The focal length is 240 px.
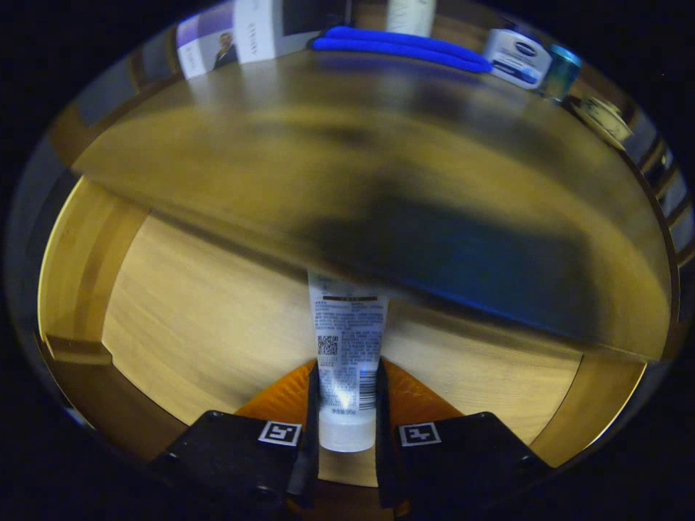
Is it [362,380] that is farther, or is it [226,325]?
[226,325]

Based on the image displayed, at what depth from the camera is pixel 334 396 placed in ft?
0.37

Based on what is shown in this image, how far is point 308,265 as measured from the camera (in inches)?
6.26

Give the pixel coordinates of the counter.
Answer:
(349, 152)

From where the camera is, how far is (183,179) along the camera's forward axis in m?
0.19

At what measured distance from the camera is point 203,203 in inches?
7.05

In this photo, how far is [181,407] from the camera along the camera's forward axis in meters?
0.12

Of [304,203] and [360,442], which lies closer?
[360,442]

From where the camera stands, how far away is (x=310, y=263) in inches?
6.29

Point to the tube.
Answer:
(347,354)

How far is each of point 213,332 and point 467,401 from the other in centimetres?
19.6

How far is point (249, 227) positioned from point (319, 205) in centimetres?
5.7

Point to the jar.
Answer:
(517,58)

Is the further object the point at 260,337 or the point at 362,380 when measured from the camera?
the point at 260,337

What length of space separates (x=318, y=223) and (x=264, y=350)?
109mm

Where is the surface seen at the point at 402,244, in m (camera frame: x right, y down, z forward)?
(0.039, -0.013, 0.164)

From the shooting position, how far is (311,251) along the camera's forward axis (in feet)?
0.53

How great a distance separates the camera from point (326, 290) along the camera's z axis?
4.77 inches

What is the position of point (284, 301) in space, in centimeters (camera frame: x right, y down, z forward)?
(-4.2, 3.1, 15.2)

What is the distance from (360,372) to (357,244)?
0.315 ft
